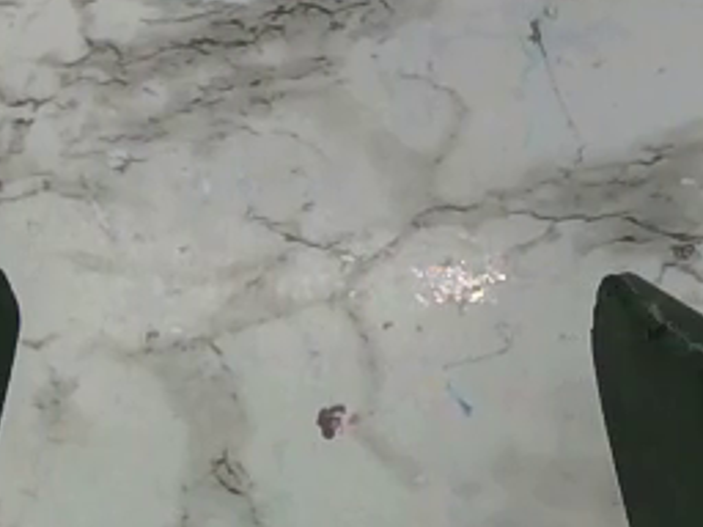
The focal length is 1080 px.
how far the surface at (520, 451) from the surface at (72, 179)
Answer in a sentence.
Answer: The distance is about 160 mm.
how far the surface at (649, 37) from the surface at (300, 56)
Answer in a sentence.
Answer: The distance is about 101 mm.
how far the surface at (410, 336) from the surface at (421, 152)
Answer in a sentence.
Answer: The distance is about 52 mm.
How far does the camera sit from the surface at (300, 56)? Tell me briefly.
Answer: Roughly 319 mm from the viewpoint.
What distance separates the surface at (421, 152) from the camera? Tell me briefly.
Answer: Looks like 304 mm.
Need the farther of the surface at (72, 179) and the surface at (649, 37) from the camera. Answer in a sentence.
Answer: The more distant is the surface at (72, 179).
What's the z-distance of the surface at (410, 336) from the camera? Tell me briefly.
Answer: Around 297 mm.
